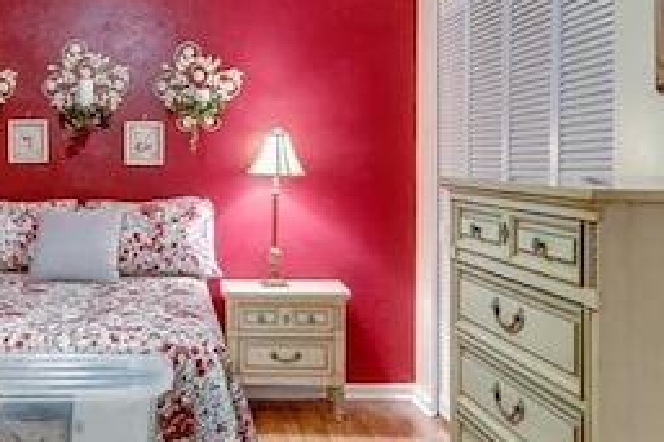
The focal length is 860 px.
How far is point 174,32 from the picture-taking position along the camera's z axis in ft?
14.6

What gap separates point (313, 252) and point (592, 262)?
3.06 metres

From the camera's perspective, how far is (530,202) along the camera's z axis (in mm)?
1841

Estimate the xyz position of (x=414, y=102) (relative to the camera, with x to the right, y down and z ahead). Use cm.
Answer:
(43, -64, 468)

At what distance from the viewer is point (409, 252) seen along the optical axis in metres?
4.72

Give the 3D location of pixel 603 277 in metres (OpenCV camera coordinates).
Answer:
(0.48, 0.10, 1.61)

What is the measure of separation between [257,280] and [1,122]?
5.22 ft

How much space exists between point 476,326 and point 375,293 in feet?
8.21

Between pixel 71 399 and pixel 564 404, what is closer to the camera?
pixel 564 404

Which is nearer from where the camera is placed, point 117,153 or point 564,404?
point 564,404

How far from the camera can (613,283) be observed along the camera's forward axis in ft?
5.29

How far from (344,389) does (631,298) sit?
10.1 ft

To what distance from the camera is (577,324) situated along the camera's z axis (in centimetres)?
168

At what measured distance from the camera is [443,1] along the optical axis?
432cm

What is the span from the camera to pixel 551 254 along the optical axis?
177cm

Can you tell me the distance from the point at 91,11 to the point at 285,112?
1155 mm

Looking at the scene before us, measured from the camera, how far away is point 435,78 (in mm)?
4437

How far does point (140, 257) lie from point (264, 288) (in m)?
0.65

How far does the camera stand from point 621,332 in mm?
1619

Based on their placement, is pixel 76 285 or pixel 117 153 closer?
pixel 76 285

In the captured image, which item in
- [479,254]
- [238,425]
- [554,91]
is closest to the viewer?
[479,254]

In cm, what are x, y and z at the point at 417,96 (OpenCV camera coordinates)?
(44, -67, 467)

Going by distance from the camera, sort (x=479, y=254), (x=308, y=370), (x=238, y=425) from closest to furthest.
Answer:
(x=479, y=254) < (x=238, y=425) < (x=308, y=370)
